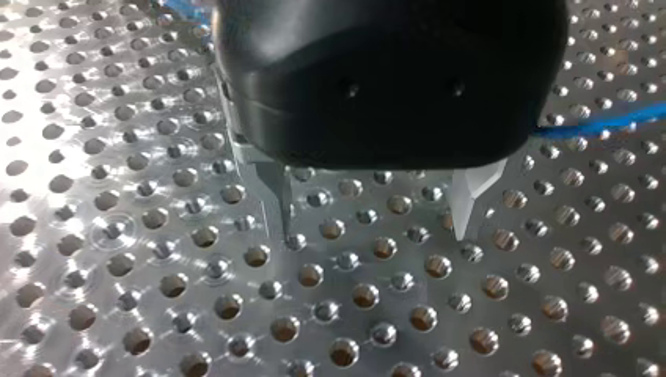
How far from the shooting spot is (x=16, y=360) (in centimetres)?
14.3

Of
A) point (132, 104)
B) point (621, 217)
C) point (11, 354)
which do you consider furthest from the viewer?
point (132, 104)

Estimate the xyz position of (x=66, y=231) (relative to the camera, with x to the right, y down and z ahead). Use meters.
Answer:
(-0.095, 0.010, 0.168)

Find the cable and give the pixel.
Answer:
[597,124]

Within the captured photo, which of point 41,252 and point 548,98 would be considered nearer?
point 41,252

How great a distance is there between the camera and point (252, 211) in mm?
177

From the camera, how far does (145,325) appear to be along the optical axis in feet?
0.495

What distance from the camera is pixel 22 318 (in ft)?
0.492

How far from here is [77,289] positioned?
156 millimetres

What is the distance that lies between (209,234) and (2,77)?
126 millimetres

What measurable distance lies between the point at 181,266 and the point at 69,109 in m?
0.093

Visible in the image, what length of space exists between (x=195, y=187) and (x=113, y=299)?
49mm

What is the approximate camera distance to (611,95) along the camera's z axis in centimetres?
22.2

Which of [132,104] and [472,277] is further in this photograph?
[132,104]

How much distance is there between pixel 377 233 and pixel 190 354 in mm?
75

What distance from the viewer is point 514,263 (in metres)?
0.170

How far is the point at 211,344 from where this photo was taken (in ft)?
0.487

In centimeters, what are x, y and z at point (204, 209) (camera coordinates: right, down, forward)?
(-4.9, 0.2, 17.6)
